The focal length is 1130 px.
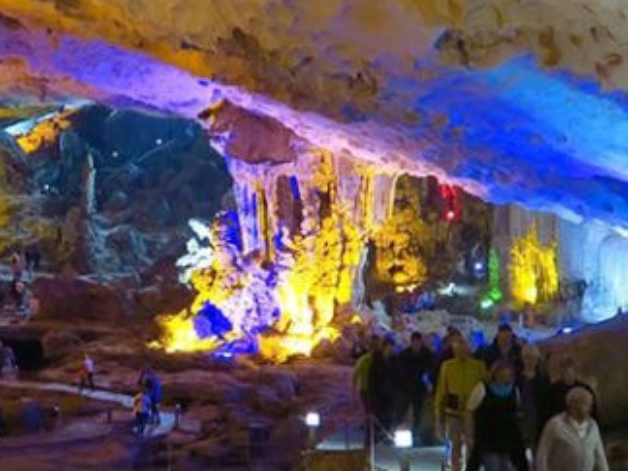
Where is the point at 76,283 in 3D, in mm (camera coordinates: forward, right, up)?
(31769, -6774, -1384)

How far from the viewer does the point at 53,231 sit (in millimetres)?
41036

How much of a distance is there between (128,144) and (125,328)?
23.8 meters

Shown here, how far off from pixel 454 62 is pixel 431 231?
2534 centimetres

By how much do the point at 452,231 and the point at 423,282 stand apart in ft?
7.17

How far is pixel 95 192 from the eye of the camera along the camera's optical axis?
46.9m

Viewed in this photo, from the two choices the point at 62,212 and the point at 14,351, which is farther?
the point at 62,212

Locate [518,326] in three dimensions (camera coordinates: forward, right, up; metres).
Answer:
(31.00, 5.49, -2.46)

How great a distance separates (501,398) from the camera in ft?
28.9

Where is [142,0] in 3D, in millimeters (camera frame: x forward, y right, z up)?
(12037, -1843, 2524)

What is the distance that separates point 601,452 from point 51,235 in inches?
1385

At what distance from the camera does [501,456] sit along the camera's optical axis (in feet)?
28.9

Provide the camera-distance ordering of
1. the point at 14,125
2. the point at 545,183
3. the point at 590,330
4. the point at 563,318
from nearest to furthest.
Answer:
the point at 590,330
the point at 545,183
the point at 563,318
the point at 14,125

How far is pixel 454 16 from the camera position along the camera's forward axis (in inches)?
414

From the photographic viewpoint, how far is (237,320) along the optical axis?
2889 centimetres

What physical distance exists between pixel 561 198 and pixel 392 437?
8932 millimetres

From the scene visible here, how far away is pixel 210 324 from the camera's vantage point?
29.2m

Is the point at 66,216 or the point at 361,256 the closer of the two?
the point at 361,256

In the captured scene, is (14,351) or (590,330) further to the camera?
(14,351)

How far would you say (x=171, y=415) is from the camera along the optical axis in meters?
20.7

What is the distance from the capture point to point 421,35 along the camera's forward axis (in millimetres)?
11878

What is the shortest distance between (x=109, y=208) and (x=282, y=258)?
62.5ft

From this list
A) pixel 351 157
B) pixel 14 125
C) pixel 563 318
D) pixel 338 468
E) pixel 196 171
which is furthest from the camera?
pixel 196 171
